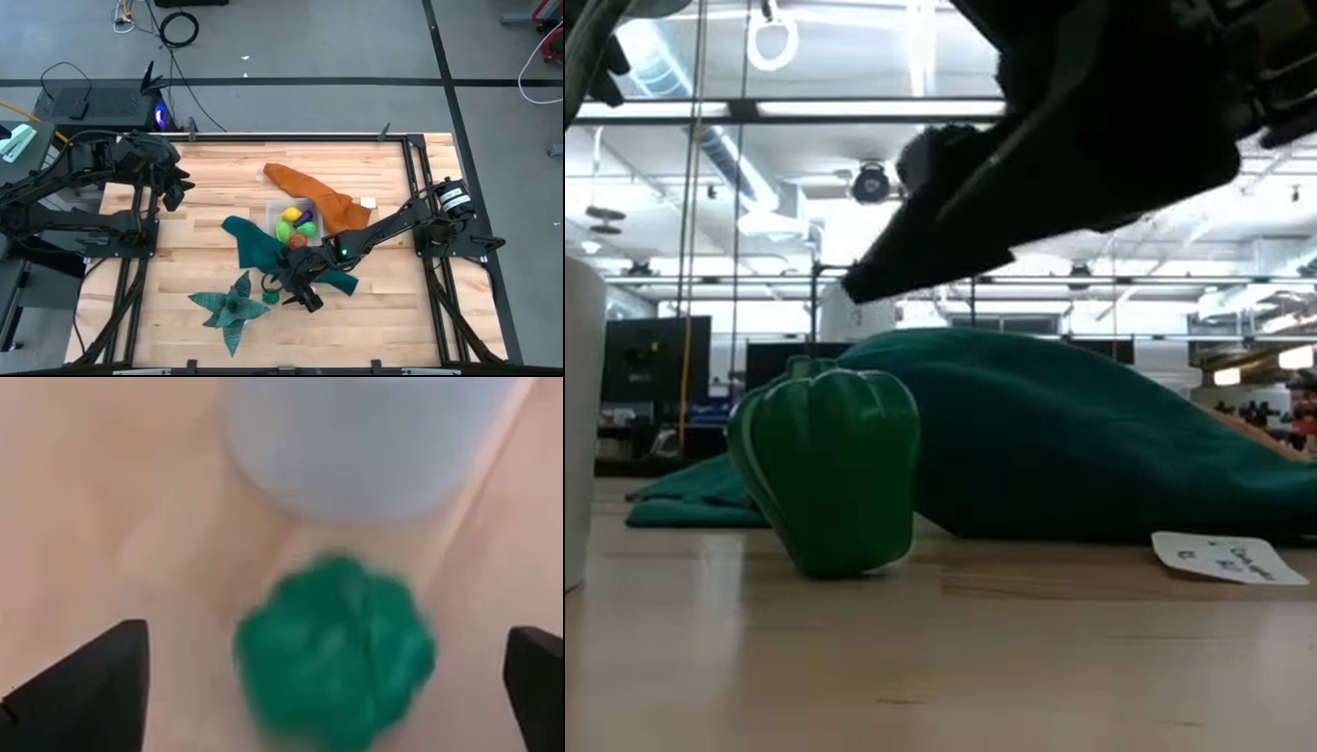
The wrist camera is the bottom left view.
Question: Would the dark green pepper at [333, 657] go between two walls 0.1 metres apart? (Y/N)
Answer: Y

